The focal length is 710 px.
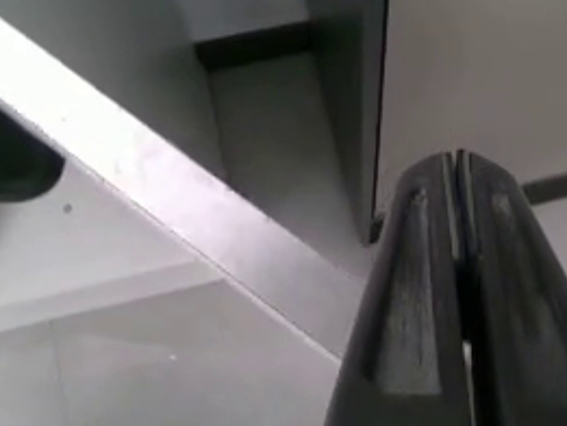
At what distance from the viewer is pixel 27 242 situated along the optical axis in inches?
34.53

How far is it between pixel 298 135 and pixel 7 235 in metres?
0.403

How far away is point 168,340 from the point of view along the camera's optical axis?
3.429 feet

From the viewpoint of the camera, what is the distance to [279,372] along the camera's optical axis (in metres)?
1.030

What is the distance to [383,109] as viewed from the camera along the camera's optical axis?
0.463 m

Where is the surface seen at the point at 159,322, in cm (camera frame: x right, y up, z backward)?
(-17.2, -15.6, -104.8)

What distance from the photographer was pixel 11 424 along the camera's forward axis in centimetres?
103.5

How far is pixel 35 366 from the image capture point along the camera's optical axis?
3.422ft

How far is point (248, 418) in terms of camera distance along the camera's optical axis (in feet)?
3.372

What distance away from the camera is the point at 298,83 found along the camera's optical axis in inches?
41.59

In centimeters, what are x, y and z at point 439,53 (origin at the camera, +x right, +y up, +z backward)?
(8.8, 9.0, -39.3)

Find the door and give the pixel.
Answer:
(85, 120)
